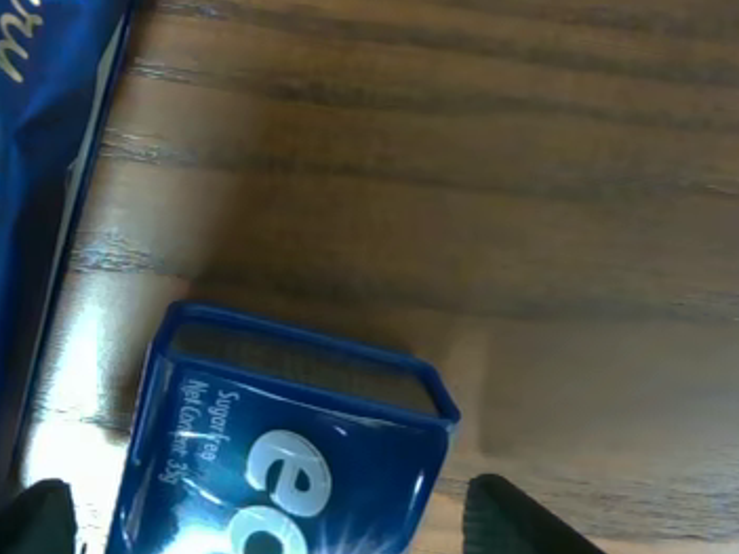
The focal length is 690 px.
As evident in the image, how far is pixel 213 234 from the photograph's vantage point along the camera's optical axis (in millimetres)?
94

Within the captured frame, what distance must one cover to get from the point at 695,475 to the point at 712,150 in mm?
51

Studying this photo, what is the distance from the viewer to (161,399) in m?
0.078

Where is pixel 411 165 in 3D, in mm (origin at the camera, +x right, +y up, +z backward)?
(5, 15, -95)

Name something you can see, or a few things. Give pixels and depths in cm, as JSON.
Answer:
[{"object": "blue mint tin", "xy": [287, 472], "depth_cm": 8.1}]

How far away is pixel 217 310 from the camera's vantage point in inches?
3.76

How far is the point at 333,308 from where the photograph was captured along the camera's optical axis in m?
0.100

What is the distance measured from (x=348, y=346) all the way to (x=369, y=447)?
21 millimetres

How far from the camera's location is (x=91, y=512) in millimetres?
106

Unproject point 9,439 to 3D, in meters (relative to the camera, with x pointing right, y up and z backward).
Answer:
(-0.049, -0.022, -0.087)

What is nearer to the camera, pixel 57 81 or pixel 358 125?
pixel 57 81

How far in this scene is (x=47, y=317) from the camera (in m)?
0.091

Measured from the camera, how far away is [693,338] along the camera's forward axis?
0.108 meters

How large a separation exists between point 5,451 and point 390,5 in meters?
0.078

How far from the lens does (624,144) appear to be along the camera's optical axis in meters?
0.098

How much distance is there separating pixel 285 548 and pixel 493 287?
46 mm

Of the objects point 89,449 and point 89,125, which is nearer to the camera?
point 89,125
